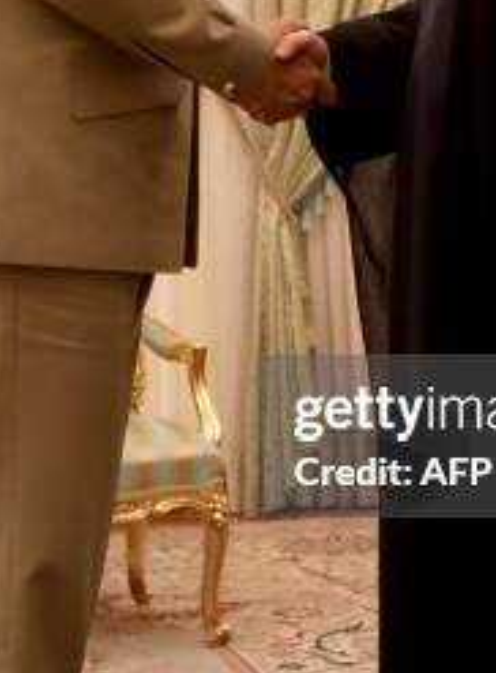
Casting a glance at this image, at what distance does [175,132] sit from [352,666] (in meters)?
2.33

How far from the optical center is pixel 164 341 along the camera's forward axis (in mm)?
5612

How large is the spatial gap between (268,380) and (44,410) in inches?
166

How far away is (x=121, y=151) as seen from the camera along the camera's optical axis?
2.59 metres

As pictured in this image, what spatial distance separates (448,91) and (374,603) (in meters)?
2.94

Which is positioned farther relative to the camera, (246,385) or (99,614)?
(246,385)

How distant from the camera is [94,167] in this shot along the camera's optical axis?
2.57m

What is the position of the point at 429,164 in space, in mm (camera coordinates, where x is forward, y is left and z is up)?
(2684, -229, 217)

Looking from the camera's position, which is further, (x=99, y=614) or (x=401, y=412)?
(x=99, y=614)

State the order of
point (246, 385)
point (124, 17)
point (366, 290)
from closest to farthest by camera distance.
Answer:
point (124, 17), point (366, 290), point (246, 385)

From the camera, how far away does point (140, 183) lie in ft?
8.57

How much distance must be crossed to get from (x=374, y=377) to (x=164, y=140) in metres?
0.46

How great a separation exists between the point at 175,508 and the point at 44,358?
257 centimetres

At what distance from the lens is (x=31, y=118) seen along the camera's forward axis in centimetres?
254

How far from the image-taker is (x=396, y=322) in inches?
109

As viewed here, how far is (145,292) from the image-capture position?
2770 mm

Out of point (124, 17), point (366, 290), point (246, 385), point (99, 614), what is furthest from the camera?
point (246, 385)

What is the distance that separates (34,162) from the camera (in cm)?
254

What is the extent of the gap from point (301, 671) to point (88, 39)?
8.07ft

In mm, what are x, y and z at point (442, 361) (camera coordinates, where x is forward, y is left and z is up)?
(2665, -243, -31)

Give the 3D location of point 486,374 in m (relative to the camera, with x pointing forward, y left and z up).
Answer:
(2.65, -0.30, -0.05)

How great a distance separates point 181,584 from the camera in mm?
5901
